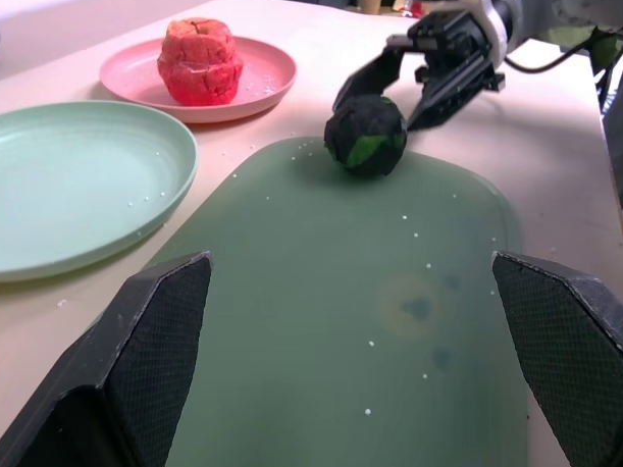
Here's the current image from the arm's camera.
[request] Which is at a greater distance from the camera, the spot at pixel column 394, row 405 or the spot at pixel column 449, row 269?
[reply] That's the spot at pixel column 449, row 269.
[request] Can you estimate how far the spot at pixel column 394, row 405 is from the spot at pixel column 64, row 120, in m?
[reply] Around 0.325 metres.
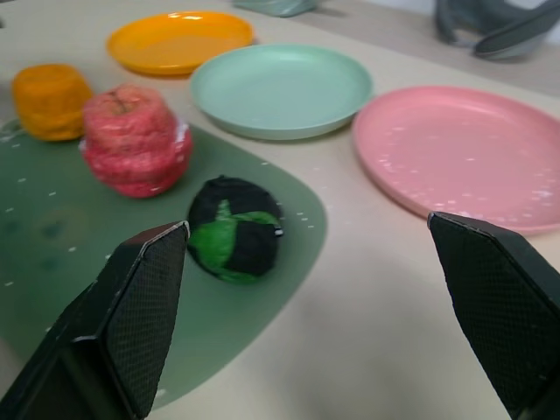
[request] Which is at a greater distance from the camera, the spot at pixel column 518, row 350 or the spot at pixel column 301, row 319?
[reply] That's the spot at pixel column 301, row 319.
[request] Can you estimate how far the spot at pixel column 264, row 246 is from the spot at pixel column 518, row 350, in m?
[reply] Around 0.141 metres.
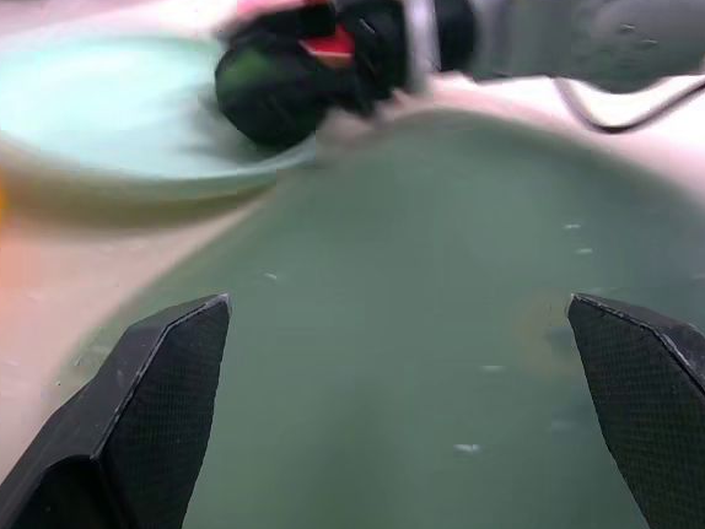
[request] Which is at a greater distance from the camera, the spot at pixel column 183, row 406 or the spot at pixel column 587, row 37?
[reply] That's the spot at pixel column 587, row 37.
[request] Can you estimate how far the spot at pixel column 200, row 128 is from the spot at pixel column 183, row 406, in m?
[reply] Around 0.247 metres.
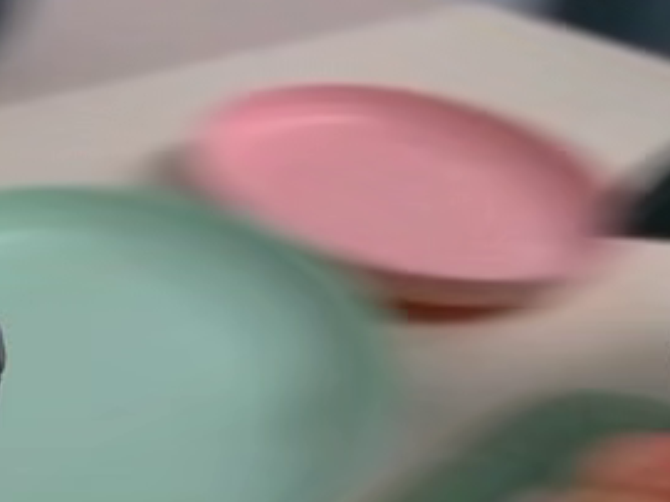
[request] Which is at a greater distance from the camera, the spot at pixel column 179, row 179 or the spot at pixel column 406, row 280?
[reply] That's the spot at pixel column 179, row 179.
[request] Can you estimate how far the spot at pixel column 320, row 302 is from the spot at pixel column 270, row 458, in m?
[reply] Around 0.069 metres.
